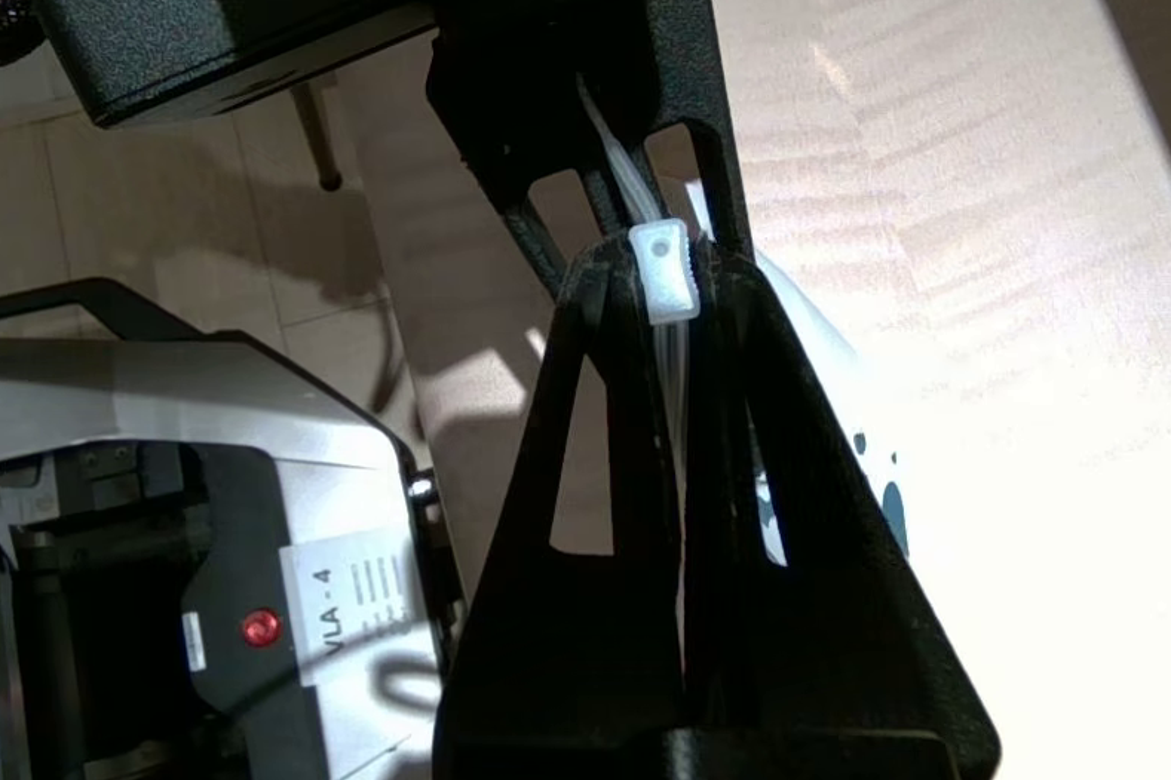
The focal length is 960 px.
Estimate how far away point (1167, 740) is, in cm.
22.7
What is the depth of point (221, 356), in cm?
75.4
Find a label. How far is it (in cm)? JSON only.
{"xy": [356, 602], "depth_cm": 70.6}
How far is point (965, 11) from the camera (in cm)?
26.7
